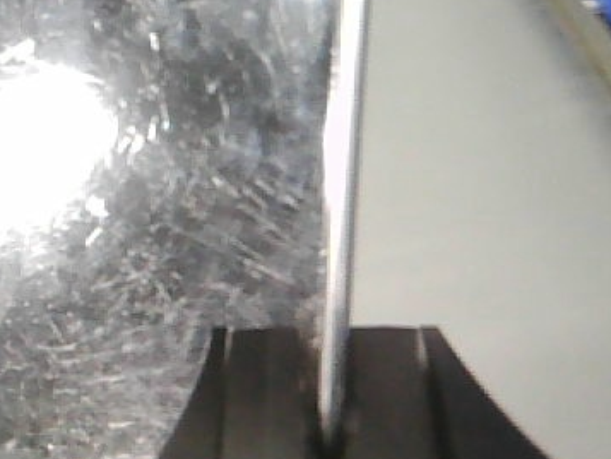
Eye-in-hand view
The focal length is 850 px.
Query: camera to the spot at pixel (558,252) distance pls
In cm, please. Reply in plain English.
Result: It's about 107.7 centimeters away.
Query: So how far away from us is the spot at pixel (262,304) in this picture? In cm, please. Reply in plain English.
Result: 15.6 centimeters, roughly.
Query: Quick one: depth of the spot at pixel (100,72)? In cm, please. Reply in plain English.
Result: The depth is 16.9 centimeters.
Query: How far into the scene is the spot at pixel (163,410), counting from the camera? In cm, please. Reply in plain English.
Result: It's 16.7 centimeters away.
